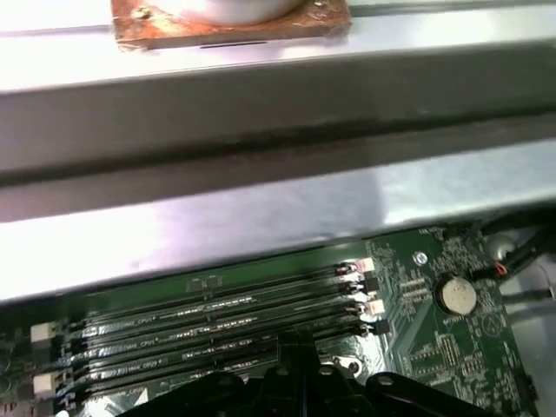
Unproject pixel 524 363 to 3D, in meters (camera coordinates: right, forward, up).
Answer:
(0.148, 0.203, -0.090)

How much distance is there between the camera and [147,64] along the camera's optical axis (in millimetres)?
214

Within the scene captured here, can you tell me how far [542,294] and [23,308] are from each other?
0.957ft

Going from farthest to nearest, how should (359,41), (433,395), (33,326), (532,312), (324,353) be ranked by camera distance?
(359,41) → (532,312) → (324,353) → (33,326) → (433,395)

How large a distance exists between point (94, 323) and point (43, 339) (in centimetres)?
2.1

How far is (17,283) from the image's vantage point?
0.147 m

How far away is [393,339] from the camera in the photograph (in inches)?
7.14

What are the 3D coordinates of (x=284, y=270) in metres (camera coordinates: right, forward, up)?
(0.004, 0.180, -0.030)

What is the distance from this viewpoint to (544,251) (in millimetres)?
213

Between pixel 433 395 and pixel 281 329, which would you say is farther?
pixel 281 329

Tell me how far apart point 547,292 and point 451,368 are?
0.092 metres

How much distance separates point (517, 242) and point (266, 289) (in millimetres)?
168

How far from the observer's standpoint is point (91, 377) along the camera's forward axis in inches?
6.13

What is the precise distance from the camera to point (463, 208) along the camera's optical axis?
20.0cm

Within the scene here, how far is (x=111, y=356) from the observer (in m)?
0.159

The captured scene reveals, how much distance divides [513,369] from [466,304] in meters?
0.046

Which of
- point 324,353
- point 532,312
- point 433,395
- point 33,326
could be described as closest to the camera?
point 433,395

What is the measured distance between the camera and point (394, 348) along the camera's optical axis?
180mm

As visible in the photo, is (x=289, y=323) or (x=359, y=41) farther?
(x=359, y=41)

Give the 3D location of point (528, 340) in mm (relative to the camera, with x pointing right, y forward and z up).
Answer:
(153, 207, -78)

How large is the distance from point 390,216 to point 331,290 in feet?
0.177

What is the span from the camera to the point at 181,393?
9.5 cm
